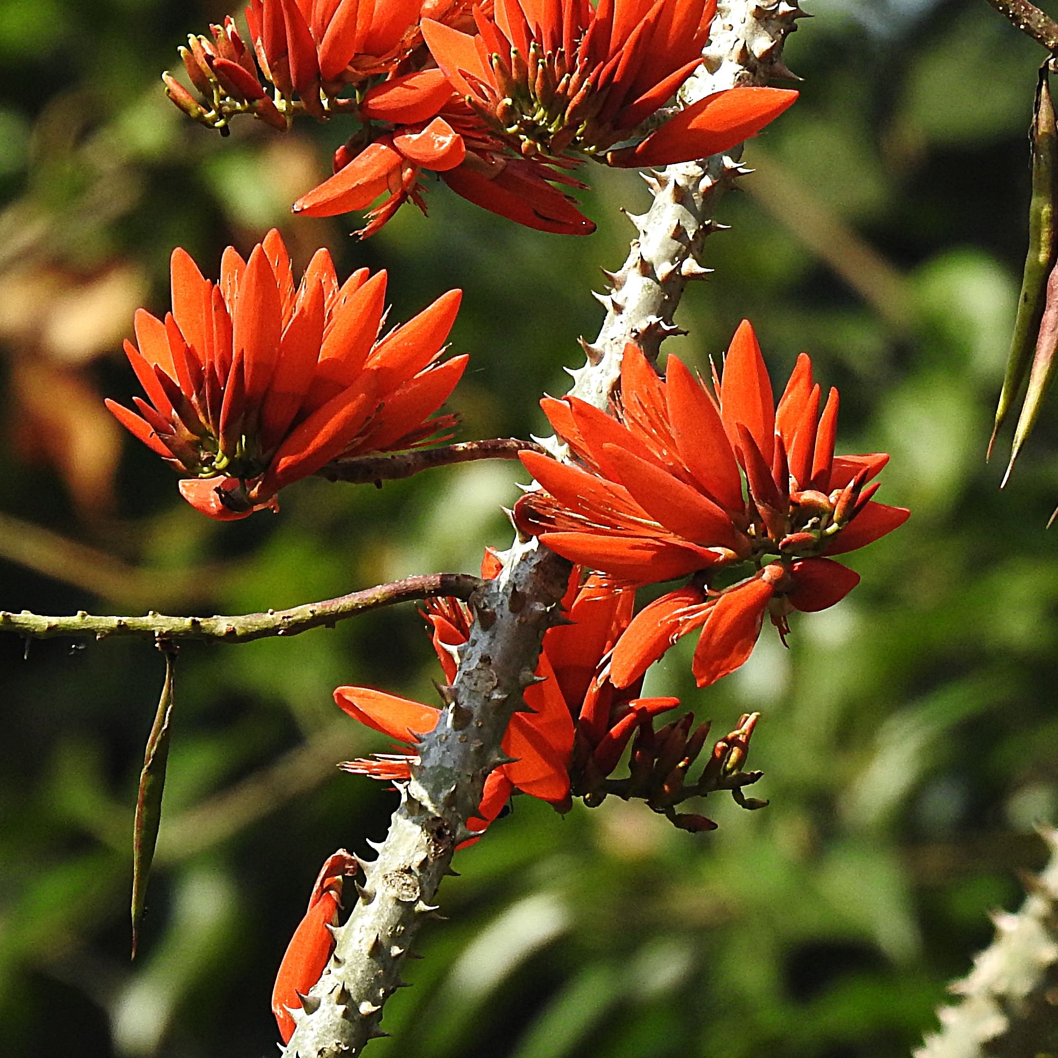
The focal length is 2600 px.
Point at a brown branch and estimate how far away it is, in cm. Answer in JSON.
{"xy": [185, 622], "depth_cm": 59.0}
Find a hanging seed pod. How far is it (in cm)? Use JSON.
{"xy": [1038, 252], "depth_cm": 61.2}
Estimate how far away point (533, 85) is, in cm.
63.5
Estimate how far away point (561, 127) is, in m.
0.633
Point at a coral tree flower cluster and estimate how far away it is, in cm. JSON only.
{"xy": [473, 68], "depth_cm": 63.8}
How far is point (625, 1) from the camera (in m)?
0.631
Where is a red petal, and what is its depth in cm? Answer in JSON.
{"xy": [631, 555], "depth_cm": 59.3}
